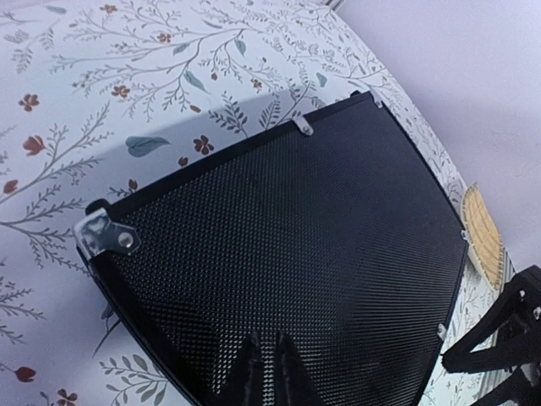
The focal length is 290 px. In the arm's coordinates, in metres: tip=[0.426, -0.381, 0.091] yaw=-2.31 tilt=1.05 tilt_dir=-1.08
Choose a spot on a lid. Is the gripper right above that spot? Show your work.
Lid: at (287, 245)
Spot straight below the gripper: (200, 343)
Error right in the picture ≈ 0.021 m
Error up in the picture ≈ 0.048 m
Picture right, in the arm's axes = (cos(yaw), sin(yaw)) = (cos(-2.31), sin(-2.31)) = (-0.674, -0.739)
Picture up, in the arm's axes = (-sin(yaw), cos(yaw)) = (0.739, -0.674)
Move = error right × picture right + error up × picture up = 0.021 × (-0.674, -0.739) + 0.048 × (0.739, -0.674) = (0.021, -0.048) m
Goal = tip + move = (0.426, -0.381) + (0.021, -0.048) = (0.447, -0.429) m
Length of the move = √(0.021² + (-0.048)²) = 0.052 m
Lined up (within 0.02 m)? 0.052 ≥ 0.02, so no
